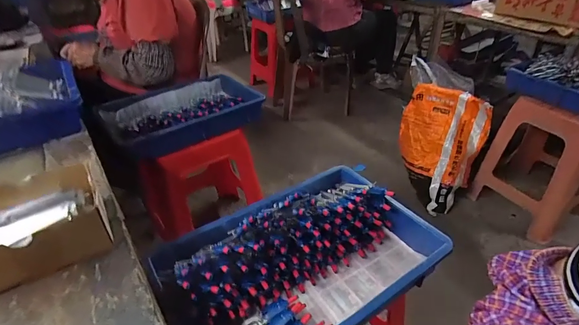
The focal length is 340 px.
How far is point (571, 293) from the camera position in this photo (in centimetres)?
29.2

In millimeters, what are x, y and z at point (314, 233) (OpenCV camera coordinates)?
(42, 116, 553)

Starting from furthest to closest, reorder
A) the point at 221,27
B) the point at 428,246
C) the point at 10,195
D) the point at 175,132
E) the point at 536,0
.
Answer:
the point at 221,27, the point at 536,0, the point at 175,132, the point at 428,246, the point at 10,195

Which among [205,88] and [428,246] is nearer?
[428,246]

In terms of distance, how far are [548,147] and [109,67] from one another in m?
1.629

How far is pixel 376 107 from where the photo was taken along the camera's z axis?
203.9 centimetres

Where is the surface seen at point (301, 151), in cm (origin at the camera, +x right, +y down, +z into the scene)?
(6.5, -5.2, 174.2)

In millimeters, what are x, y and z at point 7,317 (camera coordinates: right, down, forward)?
(-302, 167, 382)

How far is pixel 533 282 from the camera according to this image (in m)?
0.316

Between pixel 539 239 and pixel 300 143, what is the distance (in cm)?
105.7

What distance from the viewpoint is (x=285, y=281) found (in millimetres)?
545

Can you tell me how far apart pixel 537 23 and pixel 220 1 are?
187.7cm

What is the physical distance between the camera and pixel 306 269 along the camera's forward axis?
1.842ft

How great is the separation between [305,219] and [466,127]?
3.194 ft

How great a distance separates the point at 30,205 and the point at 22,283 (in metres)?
0.111

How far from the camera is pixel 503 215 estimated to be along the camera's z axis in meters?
1.323

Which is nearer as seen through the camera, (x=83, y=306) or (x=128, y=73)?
(x=83, y=306)

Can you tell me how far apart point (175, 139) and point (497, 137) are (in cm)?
108.7

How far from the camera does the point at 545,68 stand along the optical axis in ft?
3.752

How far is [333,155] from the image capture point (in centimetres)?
178.7

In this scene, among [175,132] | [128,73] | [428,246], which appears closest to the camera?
[428,246]

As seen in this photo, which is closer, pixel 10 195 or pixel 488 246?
pixel 10 195

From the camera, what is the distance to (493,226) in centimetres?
131.9
